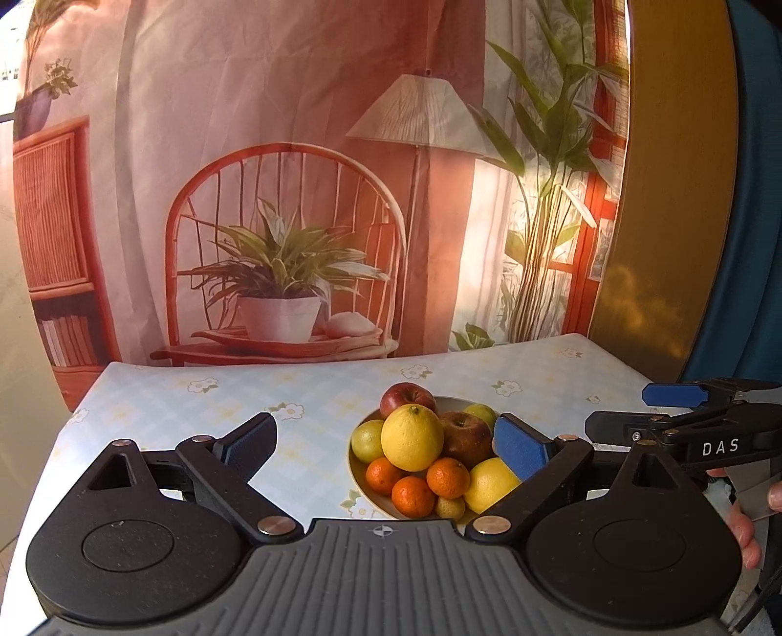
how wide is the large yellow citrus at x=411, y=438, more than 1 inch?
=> Yes
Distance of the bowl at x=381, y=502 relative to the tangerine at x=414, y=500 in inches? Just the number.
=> 1.3
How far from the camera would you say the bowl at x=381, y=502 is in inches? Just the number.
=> 11.9
